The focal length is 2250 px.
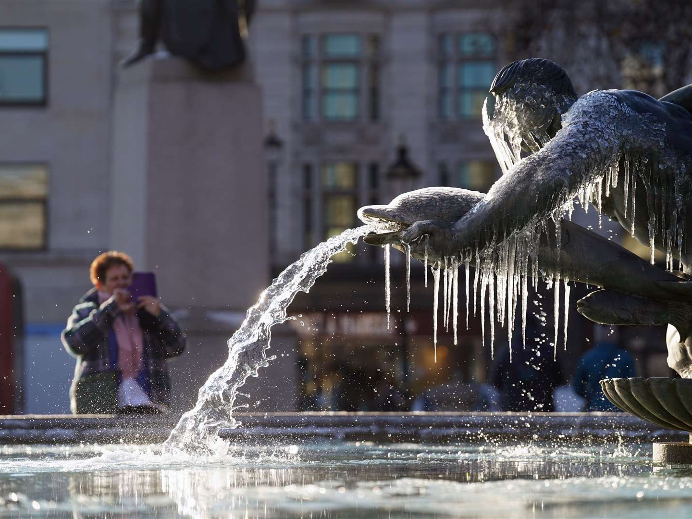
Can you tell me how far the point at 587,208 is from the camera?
6717mm

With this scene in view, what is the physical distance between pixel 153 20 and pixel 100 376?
36.4 ft

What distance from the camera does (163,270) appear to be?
21.8 m

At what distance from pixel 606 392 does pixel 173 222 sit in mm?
15702

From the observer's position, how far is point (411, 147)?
5251cm

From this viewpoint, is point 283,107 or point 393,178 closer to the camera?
point 393,178

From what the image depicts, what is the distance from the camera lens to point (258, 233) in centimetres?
2216

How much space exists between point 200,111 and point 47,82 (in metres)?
31.5

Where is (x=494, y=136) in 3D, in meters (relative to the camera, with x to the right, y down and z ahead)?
(0.45, -0.37, 6.83)

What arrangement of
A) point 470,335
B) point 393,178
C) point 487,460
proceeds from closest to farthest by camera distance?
point 487,460, point 393,178, point 470,335

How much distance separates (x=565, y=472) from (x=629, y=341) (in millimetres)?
39304

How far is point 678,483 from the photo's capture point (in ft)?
17.0

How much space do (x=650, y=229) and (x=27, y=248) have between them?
46.9 meters

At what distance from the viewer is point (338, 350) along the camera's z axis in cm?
5012

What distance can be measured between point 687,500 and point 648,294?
6.07ft

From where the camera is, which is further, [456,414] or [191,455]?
[456,414]

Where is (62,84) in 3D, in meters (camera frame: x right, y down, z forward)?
(-6.70, -4.13, 53.14)

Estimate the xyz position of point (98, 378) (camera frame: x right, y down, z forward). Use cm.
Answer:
(-136, 65, 1230)

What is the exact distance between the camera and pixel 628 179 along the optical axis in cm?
633

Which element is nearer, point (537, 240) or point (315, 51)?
point (537, 240)

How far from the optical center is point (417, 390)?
4034 centimetres

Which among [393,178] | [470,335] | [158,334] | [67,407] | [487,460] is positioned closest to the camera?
[487,460]

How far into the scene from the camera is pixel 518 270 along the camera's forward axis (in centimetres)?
637
